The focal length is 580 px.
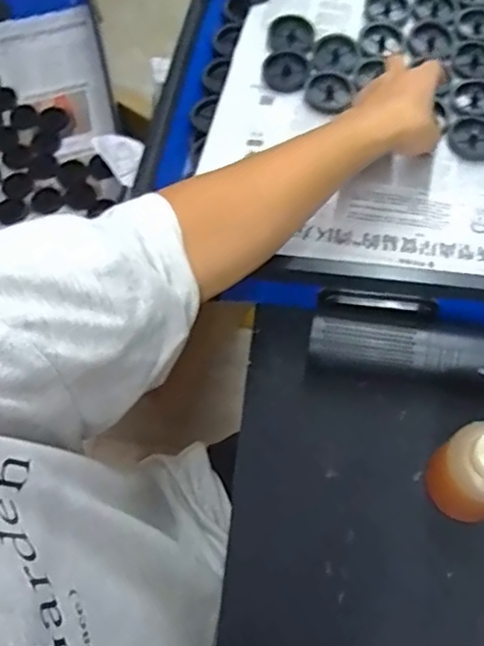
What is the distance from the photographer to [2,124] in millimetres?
1259

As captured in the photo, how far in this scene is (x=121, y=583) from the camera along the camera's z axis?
0.352 metres

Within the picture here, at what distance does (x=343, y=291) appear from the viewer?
0.492m

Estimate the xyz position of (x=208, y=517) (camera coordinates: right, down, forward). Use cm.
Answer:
(-2.8, 20.2, 61.8)

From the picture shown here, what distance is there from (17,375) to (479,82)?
0.553 metres

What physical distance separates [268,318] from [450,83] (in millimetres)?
331

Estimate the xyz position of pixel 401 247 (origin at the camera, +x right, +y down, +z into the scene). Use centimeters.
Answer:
(15.2, -7.1, 52.1)

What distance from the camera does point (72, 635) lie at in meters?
0.288

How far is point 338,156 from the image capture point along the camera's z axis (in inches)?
17.79

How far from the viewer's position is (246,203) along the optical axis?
0.422m

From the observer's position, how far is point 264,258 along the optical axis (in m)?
0.450

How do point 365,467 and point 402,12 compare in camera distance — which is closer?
point 365,467

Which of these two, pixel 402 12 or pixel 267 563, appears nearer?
pixel 267 563

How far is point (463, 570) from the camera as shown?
1.411 feet

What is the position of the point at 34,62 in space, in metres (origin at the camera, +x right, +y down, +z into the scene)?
(-0.419, -0.554, 1.344)

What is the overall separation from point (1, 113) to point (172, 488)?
3.123 ft

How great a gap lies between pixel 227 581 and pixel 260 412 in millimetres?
136

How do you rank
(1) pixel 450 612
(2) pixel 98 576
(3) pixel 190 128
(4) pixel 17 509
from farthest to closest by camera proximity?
(3) pixel 190 128 > (1) pixel 450 612 > (2) pixel 98 576 > (4) pixel 17 509

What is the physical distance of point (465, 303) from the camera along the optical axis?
0.475 meters

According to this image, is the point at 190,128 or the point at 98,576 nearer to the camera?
the point at 98,576

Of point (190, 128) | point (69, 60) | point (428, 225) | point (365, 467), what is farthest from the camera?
point (69, 60)

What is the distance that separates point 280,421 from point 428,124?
28.5 cm

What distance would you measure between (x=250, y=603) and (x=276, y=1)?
2.159 ft
